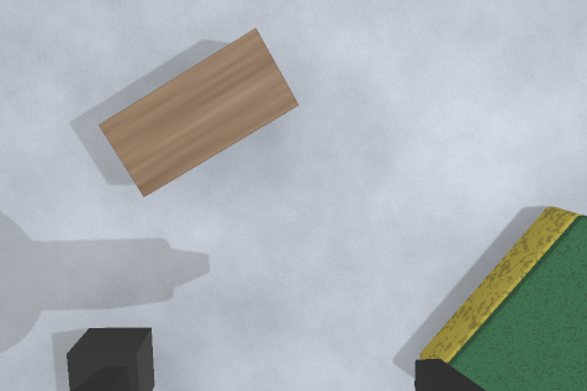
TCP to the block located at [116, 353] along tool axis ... 10.6 centimeters
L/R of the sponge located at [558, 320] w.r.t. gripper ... Right
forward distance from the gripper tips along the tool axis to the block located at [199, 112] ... 8.9 centimeters
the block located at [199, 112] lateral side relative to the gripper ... Left
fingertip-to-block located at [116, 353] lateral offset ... 7.0 centimeters to the left
